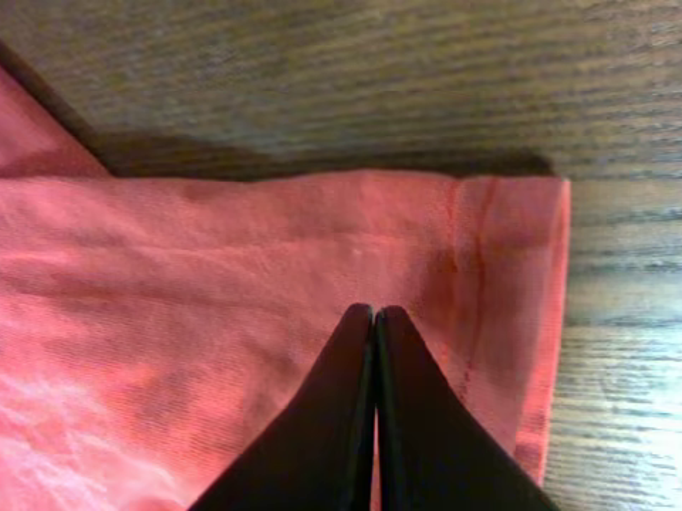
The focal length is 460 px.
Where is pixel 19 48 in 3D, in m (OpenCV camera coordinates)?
(-0.097, -0.062, 0.145)

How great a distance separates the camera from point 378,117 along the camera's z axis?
10.3 centimetres

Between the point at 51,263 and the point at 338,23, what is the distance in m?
0.12

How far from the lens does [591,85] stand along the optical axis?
0.277 feet

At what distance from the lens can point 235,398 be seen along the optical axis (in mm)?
134

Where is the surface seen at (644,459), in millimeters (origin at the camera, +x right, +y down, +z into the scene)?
(63, 43, 91)

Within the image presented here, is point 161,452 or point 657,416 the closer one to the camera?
point 657,416

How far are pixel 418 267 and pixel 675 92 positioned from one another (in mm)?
60

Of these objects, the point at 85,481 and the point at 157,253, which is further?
the point at 85,481

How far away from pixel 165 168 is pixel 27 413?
4.35 inches

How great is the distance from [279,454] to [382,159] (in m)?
0.07

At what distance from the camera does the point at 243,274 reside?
125 mm

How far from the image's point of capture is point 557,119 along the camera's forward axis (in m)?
0.09

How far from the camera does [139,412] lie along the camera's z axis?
14.9cm

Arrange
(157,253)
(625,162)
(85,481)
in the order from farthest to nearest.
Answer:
(85,481) > (157,253) > (625,162)

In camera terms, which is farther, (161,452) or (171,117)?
(161,452)

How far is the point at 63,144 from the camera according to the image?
14.2cm

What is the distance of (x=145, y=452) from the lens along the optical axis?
0.15 metres

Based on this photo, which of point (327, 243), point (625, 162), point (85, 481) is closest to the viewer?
point (625, 162)

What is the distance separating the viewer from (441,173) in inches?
3.93

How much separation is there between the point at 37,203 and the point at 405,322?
12.2 cm

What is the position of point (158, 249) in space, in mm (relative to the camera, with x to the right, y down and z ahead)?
(-51, -2, 133)

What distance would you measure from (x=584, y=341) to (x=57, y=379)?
0.16 metres
